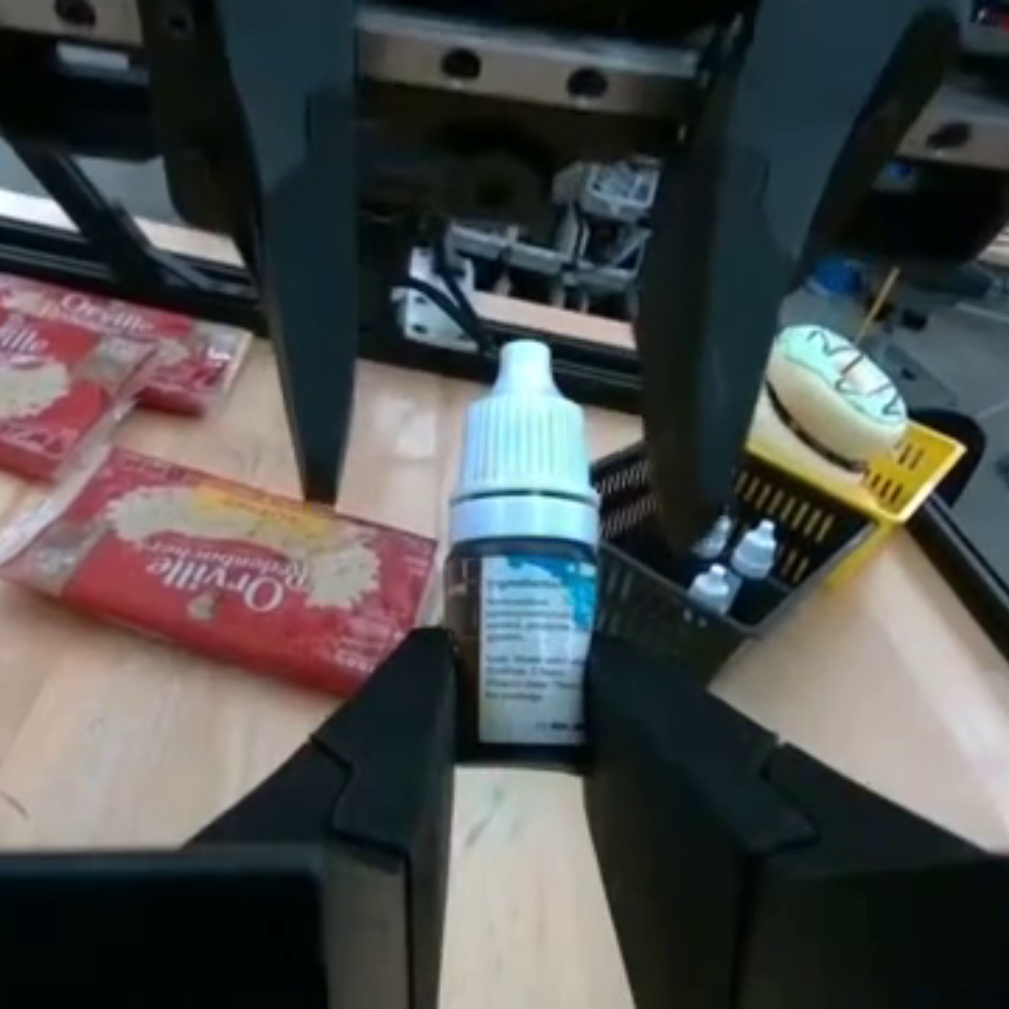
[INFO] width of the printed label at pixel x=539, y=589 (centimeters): 1.1
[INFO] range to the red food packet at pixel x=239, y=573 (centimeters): 36.1
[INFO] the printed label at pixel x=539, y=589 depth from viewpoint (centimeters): 9.5
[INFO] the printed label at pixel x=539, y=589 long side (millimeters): 19
